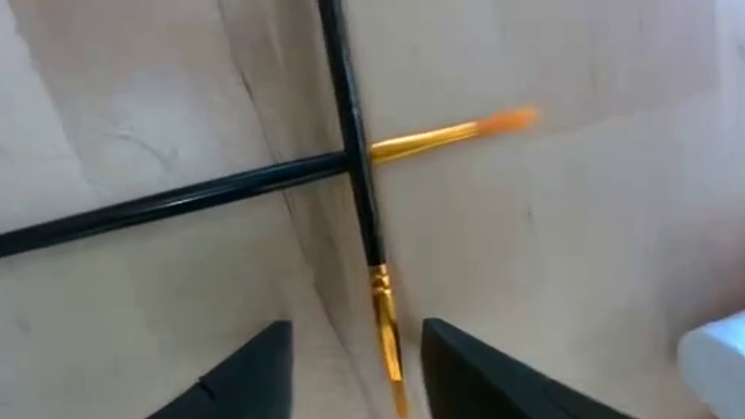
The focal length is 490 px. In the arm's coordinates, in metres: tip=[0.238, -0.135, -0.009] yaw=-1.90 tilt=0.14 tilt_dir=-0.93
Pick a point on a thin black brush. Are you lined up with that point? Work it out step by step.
Thin black brush: at (355, 161)
Going straight down, the gripper lands at: (368, 340)
Offset right in the image ≈ -0.004 m
Offset up in the image ≈ 0.041 m
Image right, in the arm's axes = (cos(yaw), sin(yaw)) = (cos(-1.90), sin(-1.90)) = (-0.323, -0.946)
Image up, in the arm's axes = (-sin(yaw), cos(yaw)) = (0.946, -0.323)
Move = offset right × image right + offset up × image up = -0.004 × (-0.323, -0.946) + 0.041 × (0.946, -0.323) = (0.040, -0.009) m
Target = tip + move = (0.238, -0.135) + (0.040, -0.009) = (0.278, -0.144) m
Distance to move = √(0.040² + (-0.009)²) = 0.041 m
Lined up (within 0.02 m)? 0.041 ≥ 0.02, so no
